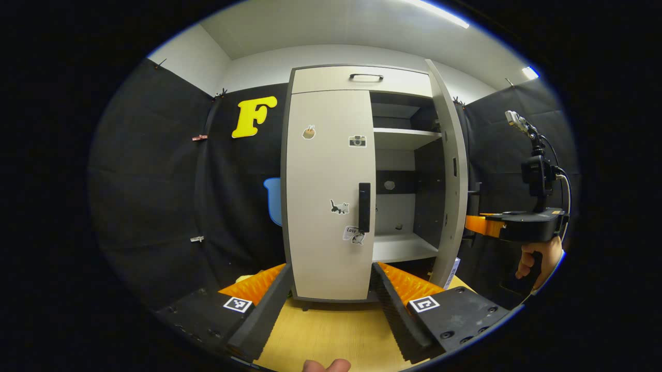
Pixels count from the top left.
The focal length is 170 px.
depth of the spot at (230, 95) relative to the spot at (422, 271), how much more
I need it in centimeters. Format: JSON -> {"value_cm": 33.8}
Please tell me the depth of the spot at (319, 141) as seen from the camera. I need it in centimeters. Format: JSON -> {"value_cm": 45.4}
In terms of distance from the camera, by what margin does the spot at (244, 197) exceed the spot at (305, 288) (centimeters)? Format: JSON -> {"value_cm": 37.4}
